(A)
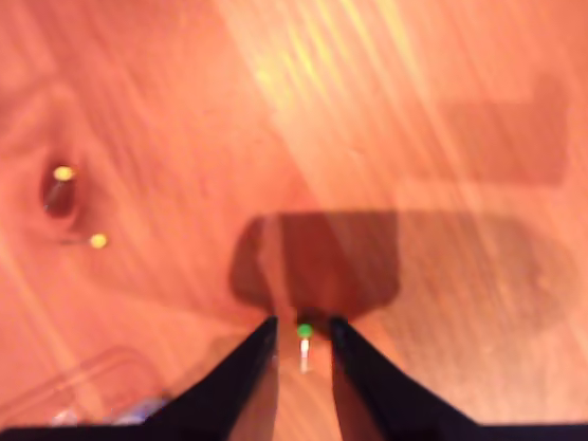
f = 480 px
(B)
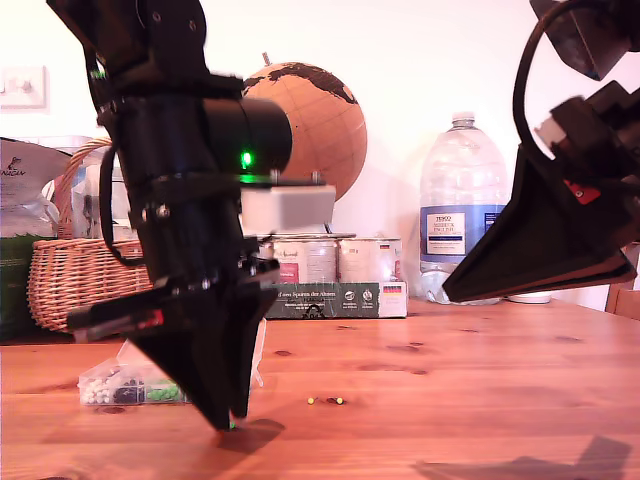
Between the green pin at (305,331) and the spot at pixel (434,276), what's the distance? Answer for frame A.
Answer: 3.8cm.
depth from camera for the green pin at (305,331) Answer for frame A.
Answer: 13.4cm.
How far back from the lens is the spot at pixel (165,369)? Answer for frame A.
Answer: 14.1cm.
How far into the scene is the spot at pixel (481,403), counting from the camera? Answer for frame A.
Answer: 13.2cm.
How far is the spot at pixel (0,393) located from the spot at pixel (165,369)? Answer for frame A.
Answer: 5.5cm.
